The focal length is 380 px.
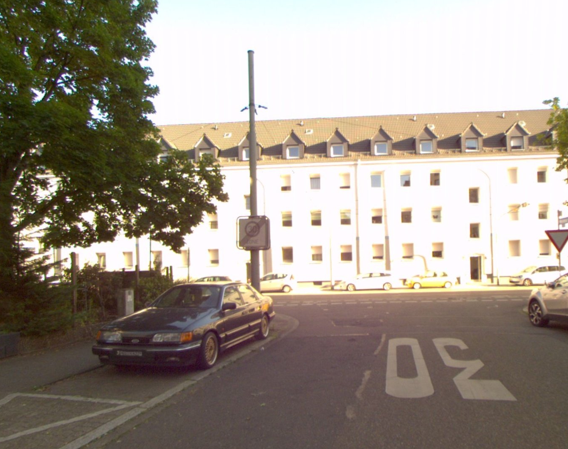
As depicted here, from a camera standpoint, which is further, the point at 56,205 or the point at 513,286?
the point at 513,286

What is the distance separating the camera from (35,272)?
8096 mm

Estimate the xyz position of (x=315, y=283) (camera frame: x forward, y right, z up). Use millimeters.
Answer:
(32935, 3007, -5089)

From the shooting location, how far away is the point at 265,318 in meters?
9.18

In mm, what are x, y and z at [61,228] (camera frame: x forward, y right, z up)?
(14459, -7446, -237)

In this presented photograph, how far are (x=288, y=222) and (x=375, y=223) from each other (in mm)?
8593

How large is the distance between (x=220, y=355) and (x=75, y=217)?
407 inches

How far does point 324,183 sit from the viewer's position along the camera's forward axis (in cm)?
3337

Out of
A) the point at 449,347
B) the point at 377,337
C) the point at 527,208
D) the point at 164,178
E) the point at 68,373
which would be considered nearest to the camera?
the point at 68,373

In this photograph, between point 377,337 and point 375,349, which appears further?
point 377,337

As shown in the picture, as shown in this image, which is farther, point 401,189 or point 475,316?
point 401,189

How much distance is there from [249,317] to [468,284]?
2740cm

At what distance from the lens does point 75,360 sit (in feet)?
25.8

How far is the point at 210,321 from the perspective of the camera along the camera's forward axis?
264 inches

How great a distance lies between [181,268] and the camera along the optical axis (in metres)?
34.8

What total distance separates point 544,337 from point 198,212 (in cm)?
990

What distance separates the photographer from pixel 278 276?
30.9 metres

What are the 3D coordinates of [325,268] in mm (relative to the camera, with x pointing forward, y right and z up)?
(32518, 3744, -3779)

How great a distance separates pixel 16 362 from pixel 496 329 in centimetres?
1065

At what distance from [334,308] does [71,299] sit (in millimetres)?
10150

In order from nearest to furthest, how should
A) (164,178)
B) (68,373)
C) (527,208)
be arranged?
(68,373)
(164,178)
(527,208)

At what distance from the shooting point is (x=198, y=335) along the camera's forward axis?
6.22 metres

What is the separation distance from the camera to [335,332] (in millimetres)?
9957
